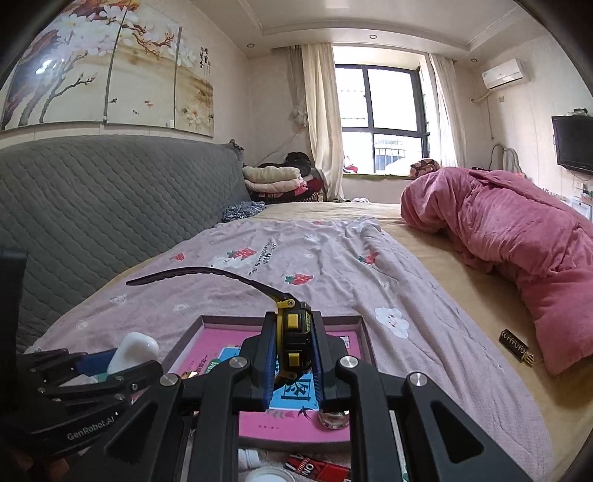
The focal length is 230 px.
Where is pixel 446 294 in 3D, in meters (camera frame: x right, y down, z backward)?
(0.367, 0.086, -0.458)

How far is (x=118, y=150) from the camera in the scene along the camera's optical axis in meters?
0.641

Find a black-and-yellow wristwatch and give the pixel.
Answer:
[293,334]

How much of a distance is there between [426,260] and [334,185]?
2.075 meters

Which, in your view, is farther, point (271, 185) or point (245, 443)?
point (271, 185)

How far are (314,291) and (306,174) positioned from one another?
2152 mm

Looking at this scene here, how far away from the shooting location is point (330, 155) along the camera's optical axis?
248.2 cm

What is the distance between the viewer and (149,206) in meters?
0.837

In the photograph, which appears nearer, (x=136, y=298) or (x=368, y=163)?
(x=136, y=298)

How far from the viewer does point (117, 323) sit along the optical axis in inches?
15.35

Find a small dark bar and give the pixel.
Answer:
(517, 349)

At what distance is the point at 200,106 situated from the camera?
4.800 feet

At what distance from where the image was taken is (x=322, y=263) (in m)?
0.643

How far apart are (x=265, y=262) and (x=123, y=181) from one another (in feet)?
2.231

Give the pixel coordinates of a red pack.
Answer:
(319,470)

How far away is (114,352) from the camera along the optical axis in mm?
144

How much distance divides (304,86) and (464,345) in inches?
126.03

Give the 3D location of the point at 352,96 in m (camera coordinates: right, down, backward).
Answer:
(0.915, -2.572, -2.831)

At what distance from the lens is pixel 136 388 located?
0.112 m

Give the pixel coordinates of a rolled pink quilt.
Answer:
(519, 237)

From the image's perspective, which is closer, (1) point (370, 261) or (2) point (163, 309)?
(2) point (163, 309)
